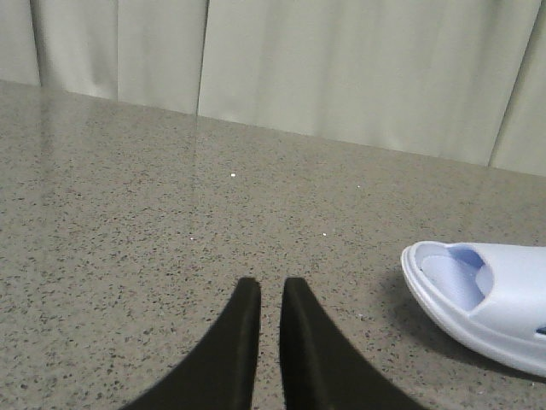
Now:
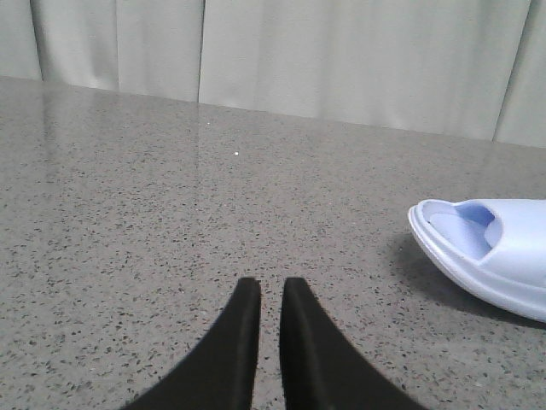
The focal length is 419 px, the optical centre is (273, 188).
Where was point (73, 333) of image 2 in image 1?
[63, 379]
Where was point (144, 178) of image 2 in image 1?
[140, 202]
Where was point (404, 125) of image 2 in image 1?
[401, 147]
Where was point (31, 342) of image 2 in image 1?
[21, 388]
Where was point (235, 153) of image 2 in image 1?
[232, 174]
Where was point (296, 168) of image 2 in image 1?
[292, 193]
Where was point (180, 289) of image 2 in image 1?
[171, 330]
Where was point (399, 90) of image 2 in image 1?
[398, 113]
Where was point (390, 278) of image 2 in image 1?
[381, 320]
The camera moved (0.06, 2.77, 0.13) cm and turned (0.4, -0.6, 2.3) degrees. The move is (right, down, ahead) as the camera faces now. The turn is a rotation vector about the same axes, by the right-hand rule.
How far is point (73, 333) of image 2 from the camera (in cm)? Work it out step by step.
Same point in image 1: (63, 379)
Lens distortion: small
With the camera's turn undone = (63, 379) rotated by (-0.4, 0.6, -2.3) degrees = (76, 390)
Shift in y = 390 - 333 = 57 px
Pixels from centre = 390 - 188 = 202 px
Depth = (focal length * move down - pixels from centre * move ahead) / shift = (419 * 2.77 - 202 * 0.13) / 57 = (1160.63 - 26.26) / 57 = 1134.37 / 57 = 19.9 cm
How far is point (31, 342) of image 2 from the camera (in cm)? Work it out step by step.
Same point in image 1: (21, 388)
Lens distortion: small
With the camera's turn undone = (21, 388) rotated by (-0.4, 0.6, -2.3) degrees = (34, 400)
Shift in y = 400 - 342 = 58 px
Pixels from centre = 400 - 188 = 212 px
Depth = (focal length * move down - pixels from centre * move ahead) / shift = (419 * 2.77 - 212 * 0.13) / 58 = (1160.63 - 27.56) / 58 = 1133.07 / 58 = 19.5 cm
